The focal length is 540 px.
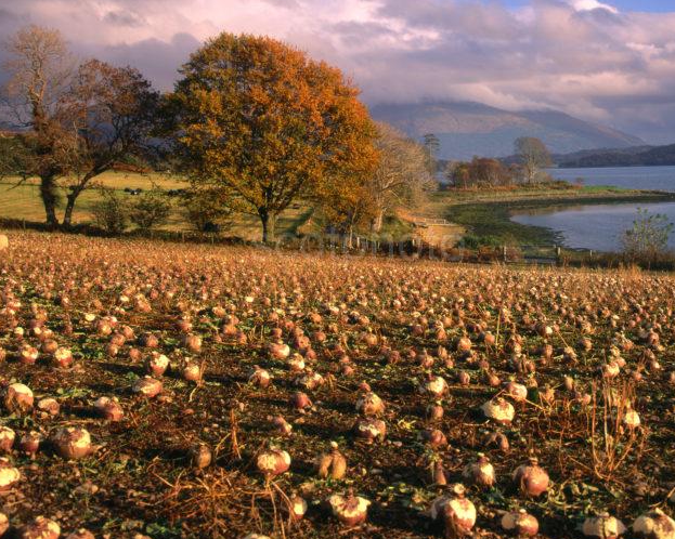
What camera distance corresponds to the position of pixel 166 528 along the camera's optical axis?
3312 millimetres

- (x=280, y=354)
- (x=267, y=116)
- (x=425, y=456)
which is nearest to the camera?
(x=425, y=456)

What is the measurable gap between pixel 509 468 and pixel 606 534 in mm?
964

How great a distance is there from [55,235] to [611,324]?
24719 mm

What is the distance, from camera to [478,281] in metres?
14.0

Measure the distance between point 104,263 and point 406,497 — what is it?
12.2 m

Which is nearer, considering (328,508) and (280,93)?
(328,508)

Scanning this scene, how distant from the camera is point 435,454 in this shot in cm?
425

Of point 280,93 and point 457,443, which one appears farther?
point 280,93

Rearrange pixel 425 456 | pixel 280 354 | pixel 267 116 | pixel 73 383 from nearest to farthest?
pixel 425 456 → pixel 73 383 → pixel 280 354 → pixel 267 116

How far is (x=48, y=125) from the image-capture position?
1453 inches

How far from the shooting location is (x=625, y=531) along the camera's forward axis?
3231 mm

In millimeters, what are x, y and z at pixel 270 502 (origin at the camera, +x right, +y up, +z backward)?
(-432, -1511, -3616)

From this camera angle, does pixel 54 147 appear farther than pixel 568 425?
Yes

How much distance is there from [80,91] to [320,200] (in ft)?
59.1

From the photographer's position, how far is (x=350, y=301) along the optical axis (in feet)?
34.2

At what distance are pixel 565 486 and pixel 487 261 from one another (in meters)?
31.2

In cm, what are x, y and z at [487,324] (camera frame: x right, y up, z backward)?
(237, -86, -856)

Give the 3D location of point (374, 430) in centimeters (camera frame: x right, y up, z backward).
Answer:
(30, -130, -445)

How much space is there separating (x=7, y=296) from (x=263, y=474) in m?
6.61

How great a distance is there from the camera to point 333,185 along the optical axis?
35.1 meters

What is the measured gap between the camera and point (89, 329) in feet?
24.8

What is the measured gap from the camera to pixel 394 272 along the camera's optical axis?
1566cm
